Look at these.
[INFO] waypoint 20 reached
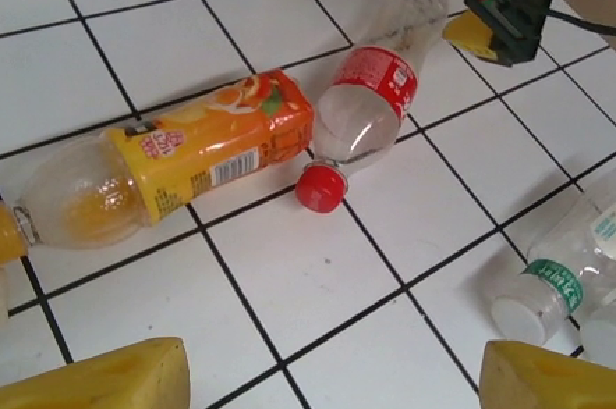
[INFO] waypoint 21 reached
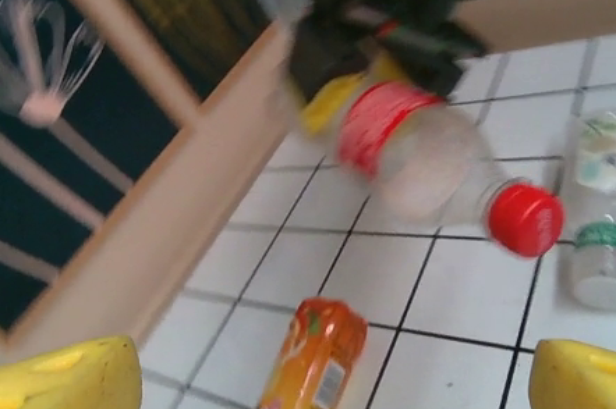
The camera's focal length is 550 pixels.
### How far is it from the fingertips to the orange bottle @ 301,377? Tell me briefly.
33 centimeters.

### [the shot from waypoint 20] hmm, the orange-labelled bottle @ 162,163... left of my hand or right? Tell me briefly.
I'd say left.

